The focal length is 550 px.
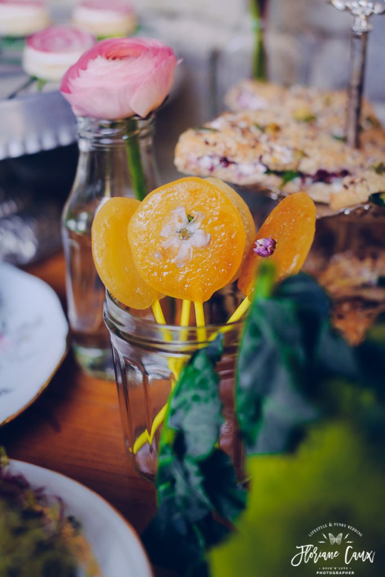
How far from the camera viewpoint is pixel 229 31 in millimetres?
733

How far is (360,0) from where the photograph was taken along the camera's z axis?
1.29 feet

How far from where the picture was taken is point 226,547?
222 millimetres

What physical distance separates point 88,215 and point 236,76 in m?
0.39

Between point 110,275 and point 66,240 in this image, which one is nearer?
point 110,275

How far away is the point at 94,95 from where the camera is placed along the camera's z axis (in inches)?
13.3

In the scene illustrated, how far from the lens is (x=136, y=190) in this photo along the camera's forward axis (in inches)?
16.2

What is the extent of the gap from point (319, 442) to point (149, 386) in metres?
0.14

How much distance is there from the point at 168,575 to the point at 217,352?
127 millimetres

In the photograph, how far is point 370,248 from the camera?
1.70 feet

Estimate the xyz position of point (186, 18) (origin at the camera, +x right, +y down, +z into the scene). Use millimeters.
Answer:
(-8, -362, 743)

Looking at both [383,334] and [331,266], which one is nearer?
[383,334]

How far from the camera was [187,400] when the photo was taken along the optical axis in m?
0.25

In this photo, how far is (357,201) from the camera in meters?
0.38

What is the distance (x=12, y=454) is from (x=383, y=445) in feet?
0.86

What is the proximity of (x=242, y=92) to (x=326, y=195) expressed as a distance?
219 mm

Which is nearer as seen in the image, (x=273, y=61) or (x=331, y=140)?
(x=331, y=140)

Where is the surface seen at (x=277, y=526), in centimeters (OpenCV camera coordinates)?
(3, 9, 22)

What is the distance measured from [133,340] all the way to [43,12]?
510 mm

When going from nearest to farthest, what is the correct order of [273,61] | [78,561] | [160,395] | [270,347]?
1. [270,347]
2. [78,561]
3. [160,395]
4. [273,61]

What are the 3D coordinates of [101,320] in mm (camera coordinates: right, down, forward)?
(-75, 26, 456)

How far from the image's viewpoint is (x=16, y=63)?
2.04 ft

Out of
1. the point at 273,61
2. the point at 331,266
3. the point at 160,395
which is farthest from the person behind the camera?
the point at 273,61
